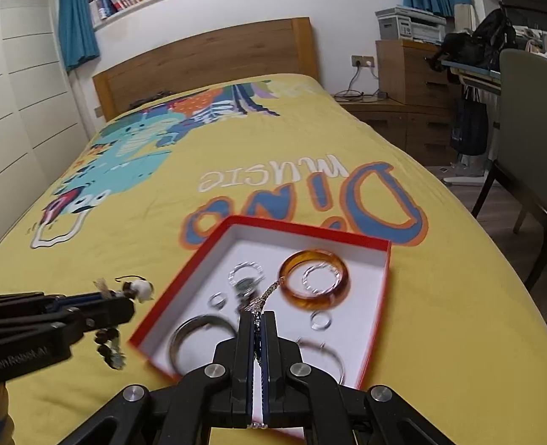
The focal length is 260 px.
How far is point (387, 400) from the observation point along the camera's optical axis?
0.189 feet

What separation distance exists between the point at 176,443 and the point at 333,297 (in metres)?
0.226

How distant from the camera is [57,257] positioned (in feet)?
1.263

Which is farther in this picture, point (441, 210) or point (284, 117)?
point (284, 117)

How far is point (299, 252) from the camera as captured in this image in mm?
296

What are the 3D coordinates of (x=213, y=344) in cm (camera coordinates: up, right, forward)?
(-11.6, -5.7, 22.6)

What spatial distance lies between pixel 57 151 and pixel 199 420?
202.5cm

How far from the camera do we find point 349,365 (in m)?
0.192

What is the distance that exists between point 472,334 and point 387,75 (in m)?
1.752

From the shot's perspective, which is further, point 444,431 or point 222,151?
point 222,151

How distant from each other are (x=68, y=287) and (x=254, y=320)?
1.248ft

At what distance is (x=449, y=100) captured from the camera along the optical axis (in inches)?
49.27

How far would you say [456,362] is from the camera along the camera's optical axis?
0.166m

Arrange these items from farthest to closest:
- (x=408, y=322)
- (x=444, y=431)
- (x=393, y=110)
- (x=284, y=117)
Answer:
1. (x=393, y=110)
2. (x=284, y=117)
3. (x=408, y=322)
4. (x=444, y=431)

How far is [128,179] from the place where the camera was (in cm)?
61.5

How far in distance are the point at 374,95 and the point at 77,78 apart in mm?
2256

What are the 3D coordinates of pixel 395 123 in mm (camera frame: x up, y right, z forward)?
(619, 748, 1396)

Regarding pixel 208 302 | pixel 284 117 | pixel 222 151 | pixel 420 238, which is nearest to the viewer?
pixel 208 302

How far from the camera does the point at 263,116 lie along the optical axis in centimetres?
91.3

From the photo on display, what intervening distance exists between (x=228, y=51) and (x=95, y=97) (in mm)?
1107

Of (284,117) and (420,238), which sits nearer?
(420,238)

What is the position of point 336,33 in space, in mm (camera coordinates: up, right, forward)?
(1294, 443, 1393)

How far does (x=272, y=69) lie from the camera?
1.500 m
